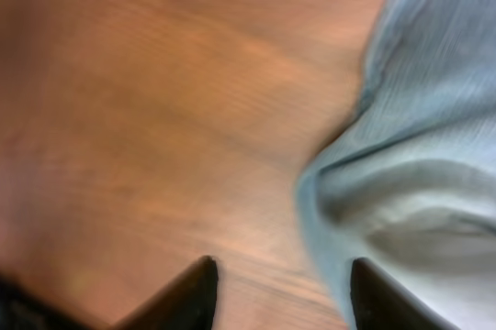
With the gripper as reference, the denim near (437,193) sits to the right.
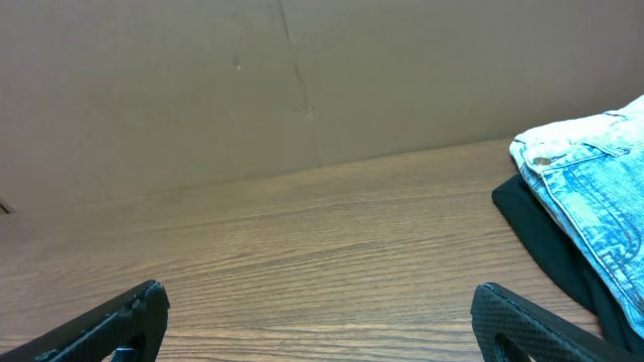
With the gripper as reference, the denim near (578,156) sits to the right.
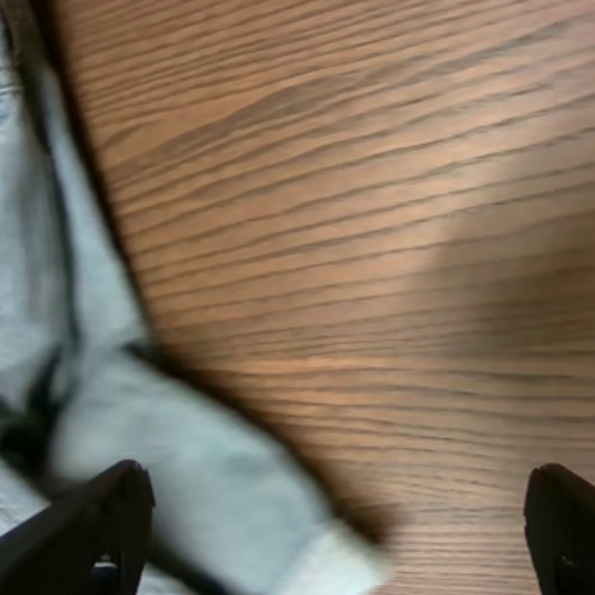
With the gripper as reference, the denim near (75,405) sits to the left.
